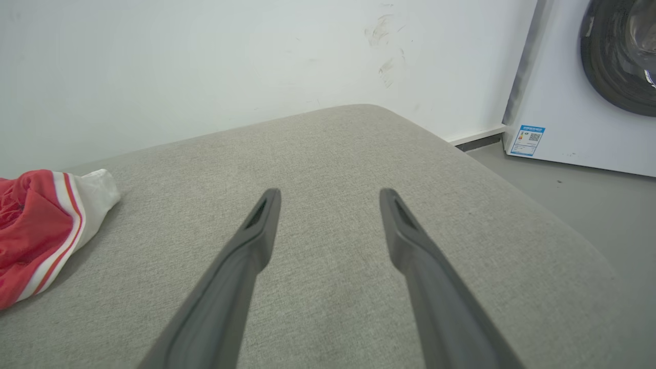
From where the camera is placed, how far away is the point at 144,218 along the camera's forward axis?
27.1 cm

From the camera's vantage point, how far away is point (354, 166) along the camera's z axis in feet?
1.05

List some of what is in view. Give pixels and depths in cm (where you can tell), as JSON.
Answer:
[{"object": "garment", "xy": [30, 230]}, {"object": "white washing machine", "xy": [590, 77], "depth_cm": 63.8}]

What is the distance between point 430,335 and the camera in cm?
6.2

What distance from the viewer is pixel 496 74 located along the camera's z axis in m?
0.81

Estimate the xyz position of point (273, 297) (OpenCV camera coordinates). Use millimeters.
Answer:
(-42, 90, 197)

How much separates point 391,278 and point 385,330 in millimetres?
40

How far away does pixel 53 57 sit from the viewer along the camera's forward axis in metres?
0.46

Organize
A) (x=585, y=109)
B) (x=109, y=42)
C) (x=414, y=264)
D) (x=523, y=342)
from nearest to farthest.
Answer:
(x=414, y=264), (x=523, y=342), (x=109, y=42), (x=585, y=109)

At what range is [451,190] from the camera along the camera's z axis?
0.28m

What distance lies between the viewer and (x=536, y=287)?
19.3 centimetres

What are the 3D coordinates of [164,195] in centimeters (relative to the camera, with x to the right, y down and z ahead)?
(-19.6, 1.5, 30.1)

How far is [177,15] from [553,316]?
0.71m

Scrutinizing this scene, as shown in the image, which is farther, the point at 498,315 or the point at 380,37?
the point at 380,37

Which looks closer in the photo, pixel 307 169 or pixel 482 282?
pixel 482 282

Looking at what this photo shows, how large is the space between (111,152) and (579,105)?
1.26m

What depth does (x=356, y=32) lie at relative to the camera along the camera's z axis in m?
0.61

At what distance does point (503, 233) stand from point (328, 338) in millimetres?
185
